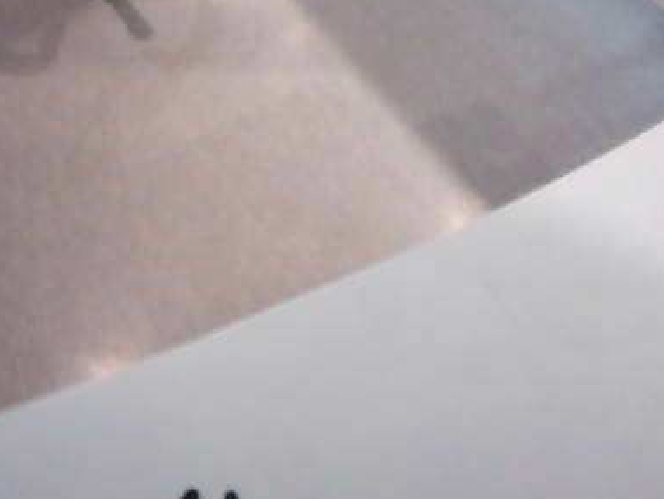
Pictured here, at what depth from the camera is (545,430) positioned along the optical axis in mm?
303

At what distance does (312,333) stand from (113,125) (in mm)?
1059

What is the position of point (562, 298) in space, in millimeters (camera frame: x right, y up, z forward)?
(96, -20, 336)

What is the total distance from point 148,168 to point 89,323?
0.28 m

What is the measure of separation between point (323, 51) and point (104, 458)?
1.24 meters

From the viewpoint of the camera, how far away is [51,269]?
3.653ft

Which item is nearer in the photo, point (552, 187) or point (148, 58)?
point (552, 187)

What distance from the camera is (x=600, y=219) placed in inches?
14.25

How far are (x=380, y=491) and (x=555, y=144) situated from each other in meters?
1.16

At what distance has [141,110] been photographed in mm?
1305

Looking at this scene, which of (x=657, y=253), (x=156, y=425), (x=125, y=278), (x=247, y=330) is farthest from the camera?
(x=125, y=278)

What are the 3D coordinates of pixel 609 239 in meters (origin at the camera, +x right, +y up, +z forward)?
(0.122, 0.005, 0.356)

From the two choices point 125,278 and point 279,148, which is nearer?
point 125,278

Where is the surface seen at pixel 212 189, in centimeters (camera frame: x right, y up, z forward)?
(-18.8, 9.4, 122.5)

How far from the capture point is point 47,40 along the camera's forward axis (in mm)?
1379

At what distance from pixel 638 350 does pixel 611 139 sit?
113.1 centimetres

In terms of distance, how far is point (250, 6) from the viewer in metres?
1.49

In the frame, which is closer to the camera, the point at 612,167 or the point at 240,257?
the point at 612,167

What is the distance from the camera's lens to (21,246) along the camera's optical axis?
113.1 cm

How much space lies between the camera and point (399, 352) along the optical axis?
313 mm

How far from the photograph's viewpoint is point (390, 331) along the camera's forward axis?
12.52 inches

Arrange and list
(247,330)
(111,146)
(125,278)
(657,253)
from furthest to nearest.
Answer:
(111,146) > (125,278) > (657,253) > (247,330)

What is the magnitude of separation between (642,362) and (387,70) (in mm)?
1157
